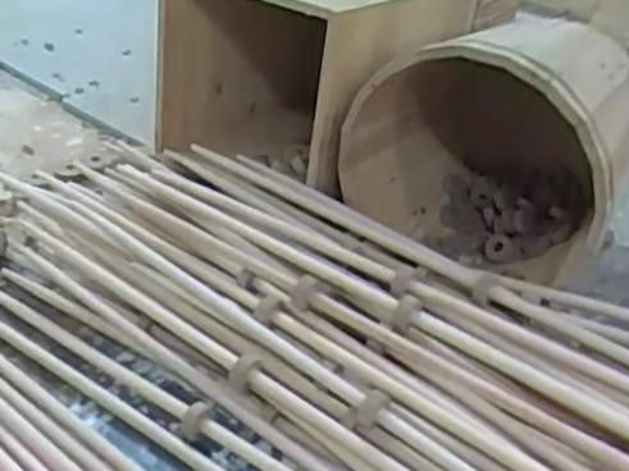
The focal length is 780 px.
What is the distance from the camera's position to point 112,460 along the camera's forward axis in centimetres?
52.1

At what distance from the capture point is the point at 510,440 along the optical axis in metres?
0.50

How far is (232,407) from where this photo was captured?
1.821 feet

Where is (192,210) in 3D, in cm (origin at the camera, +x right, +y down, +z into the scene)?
(-10.1, -2.1, 65.0)

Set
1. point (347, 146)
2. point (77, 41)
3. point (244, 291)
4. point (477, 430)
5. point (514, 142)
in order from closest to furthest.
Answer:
point (477, 430), point (244, 291), point (347, 146), point (514, 142), point (77, 41)

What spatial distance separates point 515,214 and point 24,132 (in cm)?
57.7

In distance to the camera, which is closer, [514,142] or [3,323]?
[3,323]

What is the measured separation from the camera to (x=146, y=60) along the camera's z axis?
1096 millimetres

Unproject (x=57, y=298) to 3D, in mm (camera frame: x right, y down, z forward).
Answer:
(-217, 53, 656)

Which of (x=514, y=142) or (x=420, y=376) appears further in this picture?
(x=514, y=142)

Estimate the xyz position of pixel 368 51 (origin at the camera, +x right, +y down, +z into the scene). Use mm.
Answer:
(46, -158, 675)

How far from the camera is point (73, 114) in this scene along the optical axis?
962 mm

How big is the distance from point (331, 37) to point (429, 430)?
33.4 cm

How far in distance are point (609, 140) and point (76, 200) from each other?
18.11 inches

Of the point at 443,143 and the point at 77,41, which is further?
the point at 77,41

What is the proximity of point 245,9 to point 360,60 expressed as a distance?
121 millimetres

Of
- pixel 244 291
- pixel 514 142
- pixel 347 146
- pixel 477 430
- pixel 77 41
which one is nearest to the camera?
pixel 477 430

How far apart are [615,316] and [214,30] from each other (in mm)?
456

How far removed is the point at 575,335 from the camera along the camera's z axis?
568mm

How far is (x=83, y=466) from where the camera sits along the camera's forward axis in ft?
1.67

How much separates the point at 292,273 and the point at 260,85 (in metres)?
0.35

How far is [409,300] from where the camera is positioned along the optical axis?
0.56m

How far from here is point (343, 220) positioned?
0.66 meters
